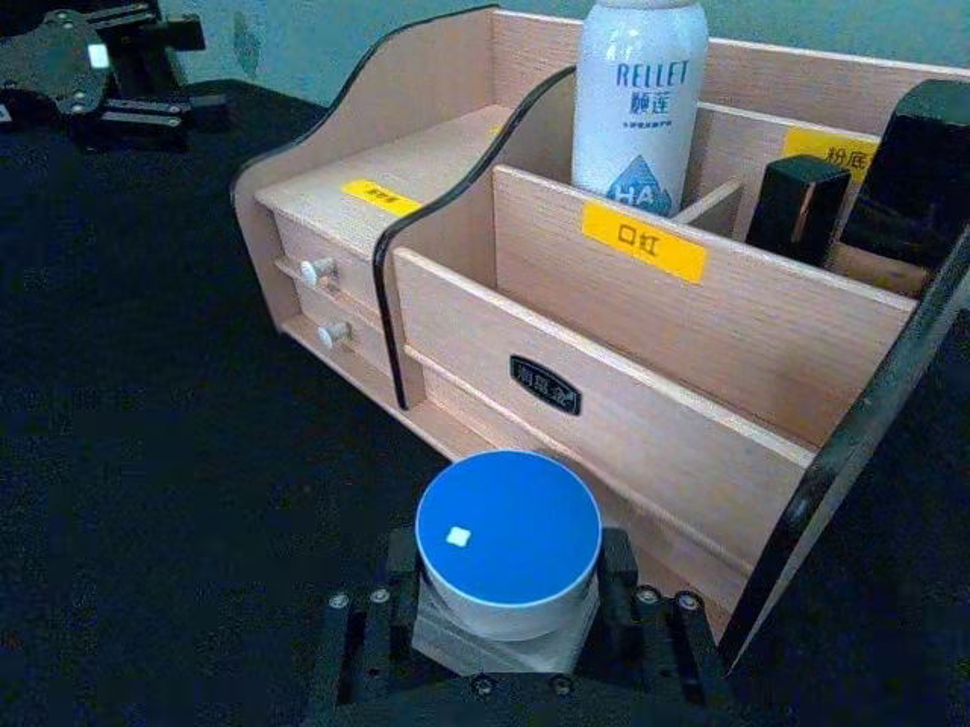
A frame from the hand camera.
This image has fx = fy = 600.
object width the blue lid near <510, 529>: 5 cm
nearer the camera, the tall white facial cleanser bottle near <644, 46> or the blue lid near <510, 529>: The blue lid
